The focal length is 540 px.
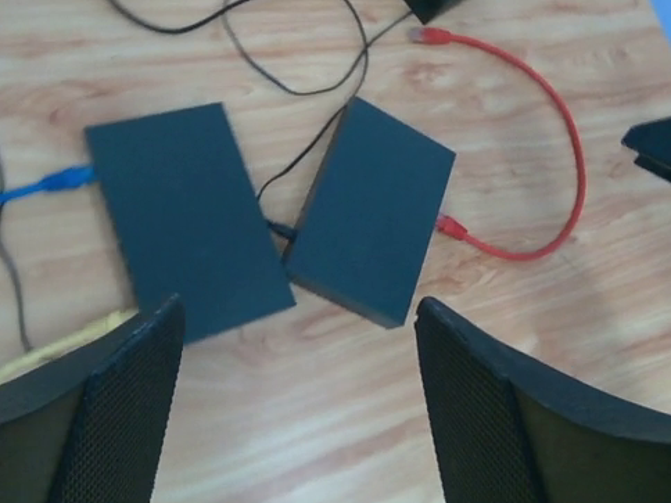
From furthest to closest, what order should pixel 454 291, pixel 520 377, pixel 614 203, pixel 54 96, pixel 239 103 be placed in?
pixel 614 203, pixel 454 291, pixel 239 103, pixel 54 96, pixel 520 377

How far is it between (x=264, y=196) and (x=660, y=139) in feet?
0.845

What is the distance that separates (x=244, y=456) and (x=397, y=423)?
4.55 inches

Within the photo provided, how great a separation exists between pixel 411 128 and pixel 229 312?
0.214 m

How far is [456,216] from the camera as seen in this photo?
0.471 metres

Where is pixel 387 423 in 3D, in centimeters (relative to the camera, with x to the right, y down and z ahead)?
(3.7, 12.5, 40.1)

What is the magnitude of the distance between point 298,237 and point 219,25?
0.192 m

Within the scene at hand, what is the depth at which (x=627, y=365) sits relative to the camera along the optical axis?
501mm

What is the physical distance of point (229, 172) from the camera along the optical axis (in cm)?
37.5

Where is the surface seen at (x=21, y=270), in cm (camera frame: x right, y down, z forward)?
(-20.0, 1.2, 33.2)

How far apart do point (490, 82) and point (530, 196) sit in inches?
4.62

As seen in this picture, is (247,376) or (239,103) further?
(239,103)

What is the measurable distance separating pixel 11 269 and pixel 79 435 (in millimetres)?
303

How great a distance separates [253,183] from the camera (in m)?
0.408

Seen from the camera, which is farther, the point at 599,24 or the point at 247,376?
the point at 599,24

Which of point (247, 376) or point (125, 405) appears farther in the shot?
point (247, 376)

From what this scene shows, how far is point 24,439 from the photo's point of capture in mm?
62

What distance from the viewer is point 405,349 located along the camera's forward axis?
1.381 ft

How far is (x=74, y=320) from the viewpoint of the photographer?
1.106 feet

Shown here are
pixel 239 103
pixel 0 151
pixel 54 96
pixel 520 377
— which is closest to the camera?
pixel 520 377

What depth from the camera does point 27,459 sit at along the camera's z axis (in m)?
0.063

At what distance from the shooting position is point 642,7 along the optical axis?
0.649 m

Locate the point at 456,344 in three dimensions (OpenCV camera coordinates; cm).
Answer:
(2.5, 1.9, 11.4)
